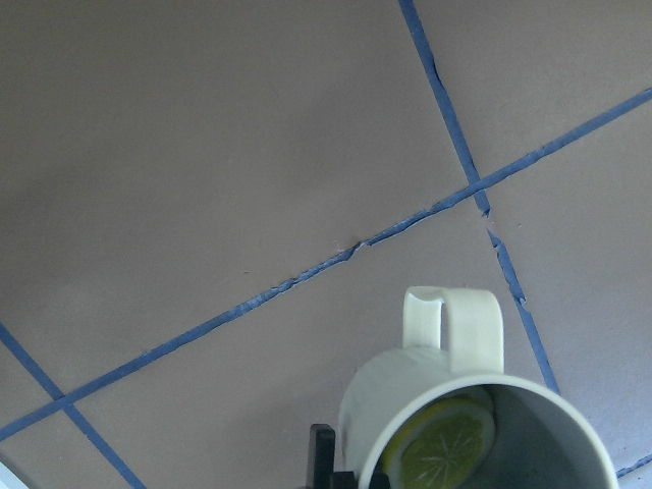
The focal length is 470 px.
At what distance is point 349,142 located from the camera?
372mm

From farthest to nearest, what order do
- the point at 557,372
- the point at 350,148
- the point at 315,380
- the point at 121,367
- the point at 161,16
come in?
the point at 557,372
the point at 315,380
the point at 121,367
the point at 350,148
the point at 161,16

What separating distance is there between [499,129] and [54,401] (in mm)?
436

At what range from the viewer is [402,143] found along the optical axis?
378 mm

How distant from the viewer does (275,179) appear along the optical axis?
37.2 centimetres

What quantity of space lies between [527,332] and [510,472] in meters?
0.263

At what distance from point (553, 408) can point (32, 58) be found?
0.380m

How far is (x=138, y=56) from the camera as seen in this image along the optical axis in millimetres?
332

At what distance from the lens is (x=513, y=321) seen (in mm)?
447

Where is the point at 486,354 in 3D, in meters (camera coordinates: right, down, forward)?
(0.069, 0.046, 0.204)

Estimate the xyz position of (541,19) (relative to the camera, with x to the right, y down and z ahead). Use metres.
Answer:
(0.166, -0.176, 0.364)

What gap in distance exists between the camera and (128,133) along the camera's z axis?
1.135 feet

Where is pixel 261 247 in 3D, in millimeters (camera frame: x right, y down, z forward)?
(-53, 0, 387)

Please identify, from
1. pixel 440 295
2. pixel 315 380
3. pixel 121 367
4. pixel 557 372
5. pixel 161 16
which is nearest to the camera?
pixel 440 295

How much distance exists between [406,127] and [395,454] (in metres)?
0.255

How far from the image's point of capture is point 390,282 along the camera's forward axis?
415 millimetres

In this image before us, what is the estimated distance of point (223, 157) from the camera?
36.1cm

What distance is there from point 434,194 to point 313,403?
0.221 meters

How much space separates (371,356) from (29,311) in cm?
28.8

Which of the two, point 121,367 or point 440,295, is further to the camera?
point 121,367

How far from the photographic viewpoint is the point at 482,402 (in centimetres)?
21.5

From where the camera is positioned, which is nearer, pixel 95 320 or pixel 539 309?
pixel 95 320

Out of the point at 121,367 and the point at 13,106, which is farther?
the point at 121,367
